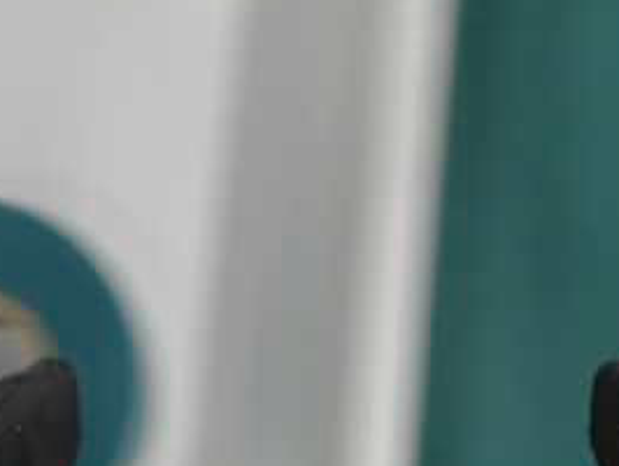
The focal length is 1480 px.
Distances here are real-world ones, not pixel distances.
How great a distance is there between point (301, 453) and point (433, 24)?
0.082 metres

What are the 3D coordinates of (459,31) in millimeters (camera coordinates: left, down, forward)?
(-31, -41, 307)

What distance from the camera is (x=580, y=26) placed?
30.7 centimetres

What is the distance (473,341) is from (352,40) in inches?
2.44

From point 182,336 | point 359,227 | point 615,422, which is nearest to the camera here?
point 615,422

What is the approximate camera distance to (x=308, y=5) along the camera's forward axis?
0.305 meters

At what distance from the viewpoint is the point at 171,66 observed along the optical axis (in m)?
0.305

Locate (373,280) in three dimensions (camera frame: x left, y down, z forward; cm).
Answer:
(-1.1, 0.8, 24.6)

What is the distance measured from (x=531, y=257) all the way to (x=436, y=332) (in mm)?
24

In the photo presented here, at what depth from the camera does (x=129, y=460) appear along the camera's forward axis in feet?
0.864

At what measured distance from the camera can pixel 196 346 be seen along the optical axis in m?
0.287

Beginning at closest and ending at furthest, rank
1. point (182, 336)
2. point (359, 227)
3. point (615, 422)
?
point (615, 422) < point (359, 227) < point (182, 336)

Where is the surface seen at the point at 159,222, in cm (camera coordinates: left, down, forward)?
(3.0, -0.2, 29.5)

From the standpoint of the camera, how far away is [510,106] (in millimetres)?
302

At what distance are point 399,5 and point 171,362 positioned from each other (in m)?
0.081

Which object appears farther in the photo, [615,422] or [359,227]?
[359,227]

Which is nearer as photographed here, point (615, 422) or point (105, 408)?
point (615, 422)

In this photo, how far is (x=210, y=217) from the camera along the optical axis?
0.295 meters

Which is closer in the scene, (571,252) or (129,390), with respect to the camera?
(129,390)

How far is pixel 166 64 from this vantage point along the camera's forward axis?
1.002 feet

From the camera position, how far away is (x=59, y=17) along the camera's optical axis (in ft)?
1.015

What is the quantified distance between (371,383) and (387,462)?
13 millimetres

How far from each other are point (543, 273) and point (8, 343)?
0.105 m
